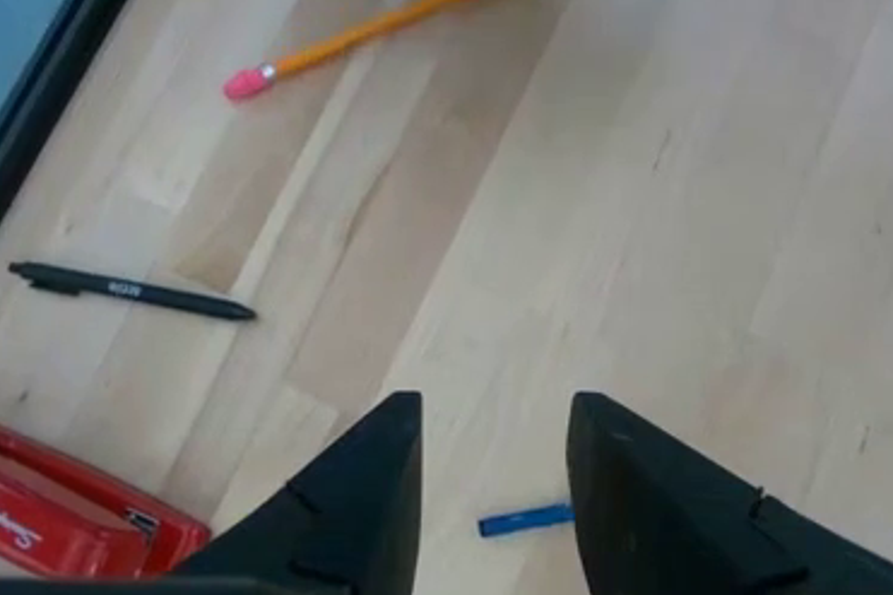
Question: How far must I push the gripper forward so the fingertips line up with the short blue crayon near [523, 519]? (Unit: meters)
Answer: 0.194m

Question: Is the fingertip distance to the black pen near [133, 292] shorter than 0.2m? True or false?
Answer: false

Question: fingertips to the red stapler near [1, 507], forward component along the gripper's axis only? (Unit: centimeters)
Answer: 18.6cm

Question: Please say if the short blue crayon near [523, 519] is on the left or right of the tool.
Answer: right

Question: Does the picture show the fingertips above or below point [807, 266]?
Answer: below

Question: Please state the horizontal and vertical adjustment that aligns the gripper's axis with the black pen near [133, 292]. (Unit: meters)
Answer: 0.165m to the left, 0.080m down

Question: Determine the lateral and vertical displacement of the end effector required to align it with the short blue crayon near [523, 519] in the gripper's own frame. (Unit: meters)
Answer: 0.031m to the right, 0.154m down

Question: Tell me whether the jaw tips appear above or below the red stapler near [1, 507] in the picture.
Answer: above

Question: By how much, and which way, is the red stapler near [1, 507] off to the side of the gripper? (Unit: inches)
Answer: 7.7in to the left

